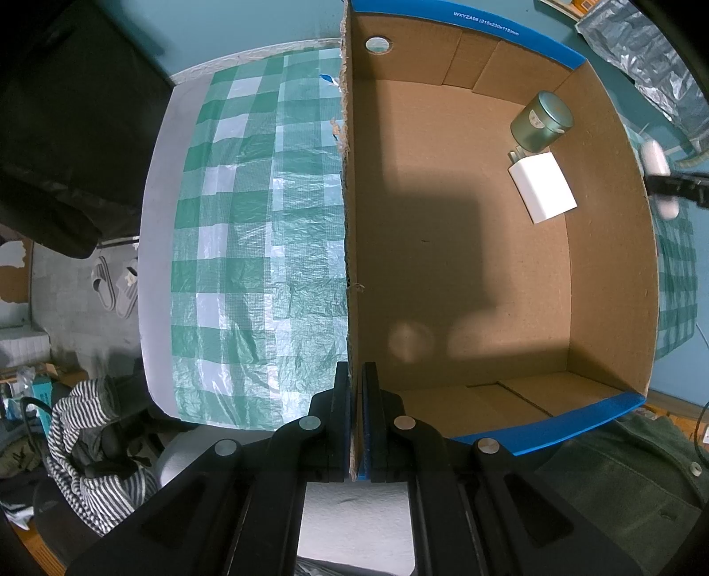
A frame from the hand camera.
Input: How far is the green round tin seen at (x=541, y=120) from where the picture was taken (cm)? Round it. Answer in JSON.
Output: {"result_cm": 16}
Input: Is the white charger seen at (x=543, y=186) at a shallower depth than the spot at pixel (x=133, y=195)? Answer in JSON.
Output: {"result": true}
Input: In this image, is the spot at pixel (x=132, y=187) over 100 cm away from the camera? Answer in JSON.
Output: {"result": false}
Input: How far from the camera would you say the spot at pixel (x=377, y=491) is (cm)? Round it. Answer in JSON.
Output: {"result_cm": 52}
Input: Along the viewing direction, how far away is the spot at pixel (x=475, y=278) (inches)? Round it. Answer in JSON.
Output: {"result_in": 8}
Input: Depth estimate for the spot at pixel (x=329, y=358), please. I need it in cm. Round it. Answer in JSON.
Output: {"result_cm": 21}
